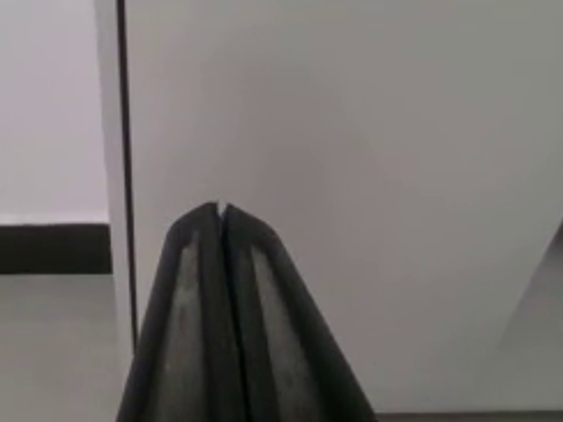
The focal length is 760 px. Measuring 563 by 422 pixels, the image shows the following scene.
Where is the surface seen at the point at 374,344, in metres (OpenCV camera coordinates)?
(0.053, 0.080, 0.457)

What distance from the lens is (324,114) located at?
336mm

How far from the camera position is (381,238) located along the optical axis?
39.5 cm

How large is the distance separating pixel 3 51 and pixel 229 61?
0.32m

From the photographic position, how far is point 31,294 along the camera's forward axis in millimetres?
685

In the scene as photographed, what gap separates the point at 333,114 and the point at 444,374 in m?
0.23

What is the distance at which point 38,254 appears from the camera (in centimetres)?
68.3

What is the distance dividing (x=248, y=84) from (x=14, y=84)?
32.6 centimetres

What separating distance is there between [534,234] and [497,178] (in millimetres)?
49

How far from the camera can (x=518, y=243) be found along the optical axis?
410 millimetres

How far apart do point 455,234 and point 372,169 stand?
0.07 meters

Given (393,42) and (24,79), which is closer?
(393,42)

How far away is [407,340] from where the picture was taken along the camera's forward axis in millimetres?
458

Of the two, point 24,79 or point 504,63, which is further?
point 24,79

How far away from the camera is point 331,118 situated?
338 mm

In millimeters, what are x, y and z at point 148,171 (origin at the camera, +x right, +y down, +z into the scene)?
(-62, -18, 340)

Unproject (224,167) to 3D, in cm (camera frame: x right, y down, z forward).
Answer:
(-2.8, -2.0, 34.7)

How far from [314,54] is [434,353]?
231 millimetres

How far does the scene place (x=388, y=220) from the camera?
1.269 ft

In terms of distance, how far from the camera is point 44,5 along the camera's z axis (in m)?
0.54
